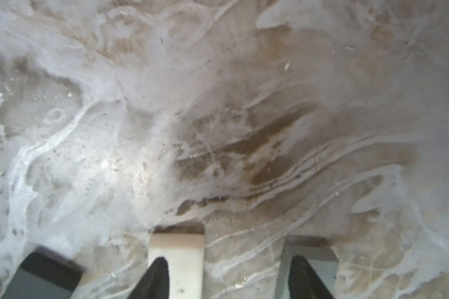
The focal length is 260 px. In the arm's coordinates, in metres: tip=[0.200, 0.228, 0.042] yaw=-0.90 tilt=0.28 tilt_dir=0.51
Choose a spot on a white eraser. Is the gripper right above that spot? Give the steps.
White eraser: pixel (186, 277)
Going straight down, the gripper lands at: (229, 225)
Offset right in the picture ≈ -0.020 m
Offset up in the picture ≈ -0.020 m
Picture right, in the arm's axes = (cos(yaw), sin(yaw)) = (cos(-0.90), sin(-0.90)) = (0.622, -0.783)
Picture up, in the arm's axes = (-sin(yaw), cos(yaw)) = (0.783, 0.622)
Move = offset right × picture right + offset up × picture up = -0.020 × (0.622, -0.783) + (-0.020) × (0.783, 0.622) = (-0.028, 0.003) m
New position = tip + move = (0.200, 0.228) + (-0.028, 0.003) = (0.172, 0.231) m
Distance to move = √((-0.028)² + 0.003²) = 0.028 m
Lined up (within 0.02 m)? 0.028 ≥ 0.02, so no
